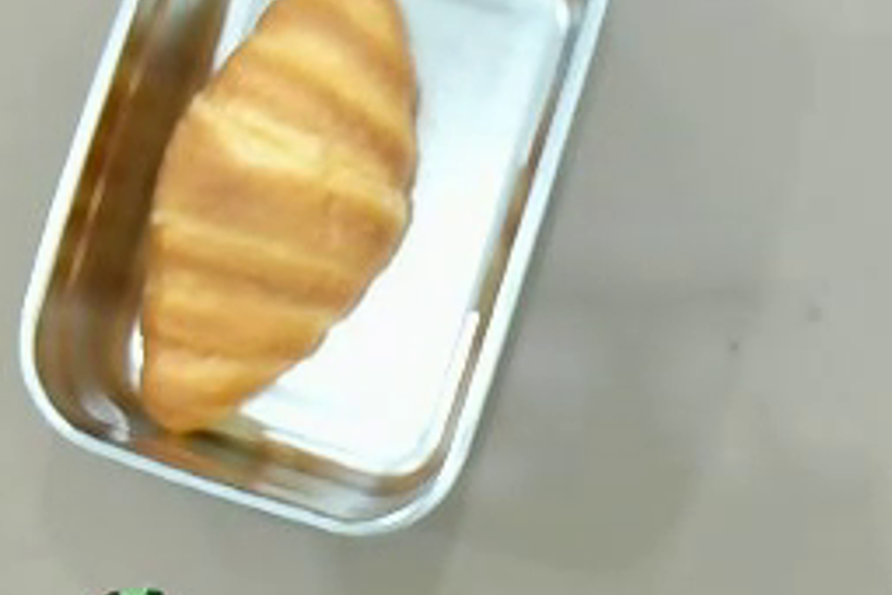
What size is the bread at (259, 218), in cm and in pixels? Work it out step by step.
Actual size ≈ 12.0 cm
Edge pixels: (143, 361), (408, 39)
Size in the image = √((408 - 143)² + (361 - 39)²) = 417 px
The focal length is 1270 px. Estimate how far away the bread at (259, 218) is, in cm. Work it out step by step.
Depth = focal length · actual size / size in the image = 1270 · 12.0 / 417 = 36.5 cm
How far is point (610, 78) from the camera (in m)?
0.384
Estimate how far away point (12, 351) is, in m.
0.386
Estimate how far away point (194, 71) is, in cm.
37.2
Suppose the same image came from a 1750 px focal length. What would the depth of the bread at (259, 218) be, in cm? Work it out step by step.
Depth = focal length · actual size / size in the image = 1750 · 12.0 / 417 = 50.4 cm
